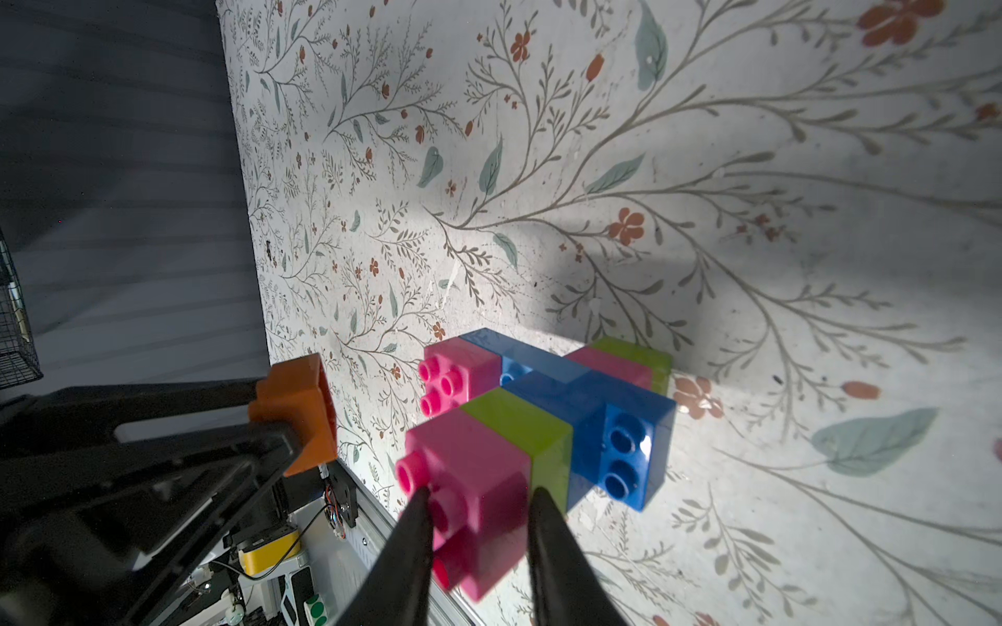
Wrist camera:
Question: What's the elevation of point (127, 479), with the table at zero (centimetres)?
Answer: 17.4 cm.

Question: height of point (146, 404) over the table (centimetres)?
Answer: 16.7 cm.

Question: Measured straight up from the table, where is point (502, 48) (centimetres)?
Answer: 0.0 cm.

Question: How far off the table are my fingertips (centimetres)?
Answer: 10.5 cm.

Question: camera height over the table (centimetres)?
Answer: 16.2 cm.

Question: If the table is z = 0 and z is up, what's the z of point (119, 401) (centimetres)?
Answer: 17.4 cm.

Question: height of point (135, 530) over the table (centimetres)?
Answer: 17.8 cm.

